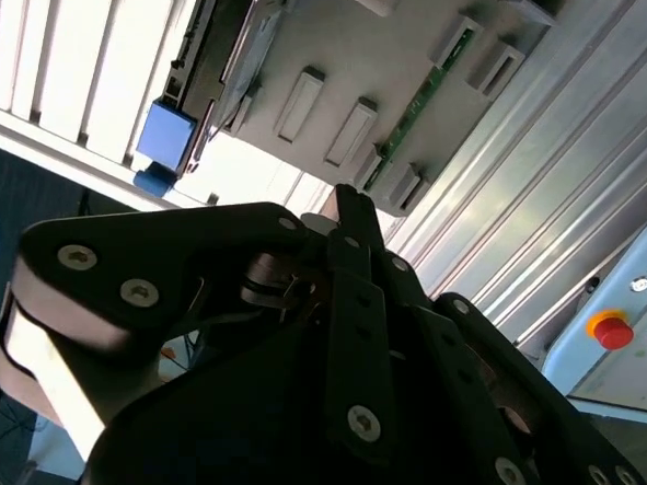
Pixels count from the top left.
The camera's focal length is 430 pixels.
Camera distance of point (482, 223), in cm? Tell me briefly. The estimated depth of point (482, 223) from the camera is 39.9 cm.
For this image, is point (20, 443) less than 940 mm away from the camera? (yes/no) no
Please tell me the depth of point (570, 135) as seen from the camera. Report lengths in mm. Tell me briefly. Seen from the camera, point (570, 135) lies at a depth of 354 mm.
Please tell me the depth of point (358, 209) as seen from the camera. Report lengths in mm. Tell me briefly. In this image, the depth of point (358, 209) is roughly 152 mm.
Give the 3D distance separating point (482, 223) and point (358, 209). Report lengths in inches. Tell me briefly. The Euclidean distance from point (482, 223) to point (358, 209) measures 11.0 in.
